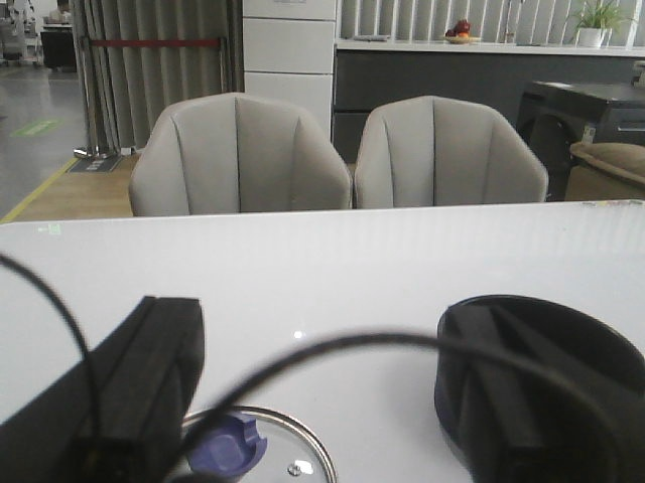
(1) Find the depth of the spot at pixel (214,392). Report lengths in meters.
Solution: 0.489m
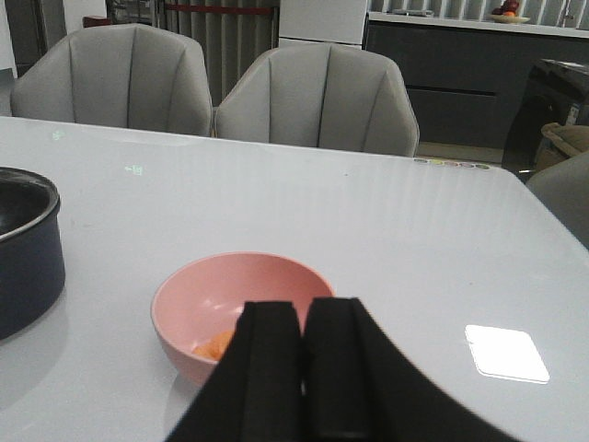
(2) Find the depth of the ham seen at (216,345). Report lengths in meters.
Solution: 0.356m
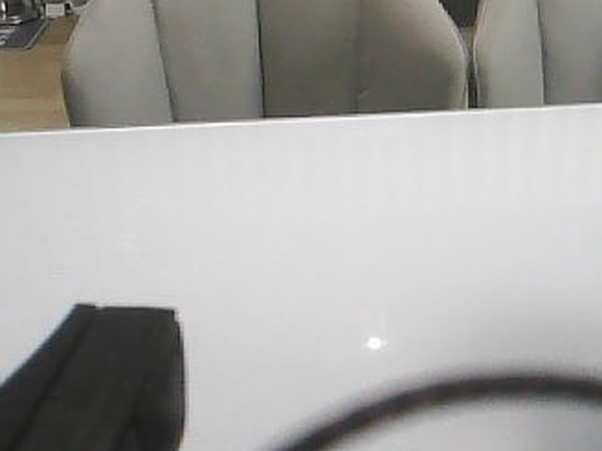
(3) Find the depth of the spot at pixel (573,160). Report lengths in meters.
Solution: 0.807m
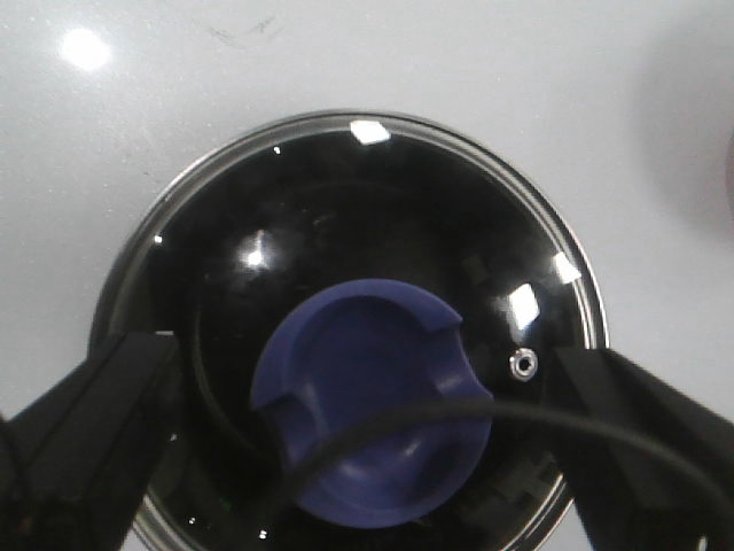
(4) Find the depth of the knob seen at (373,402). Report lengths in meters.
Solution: 0.138m
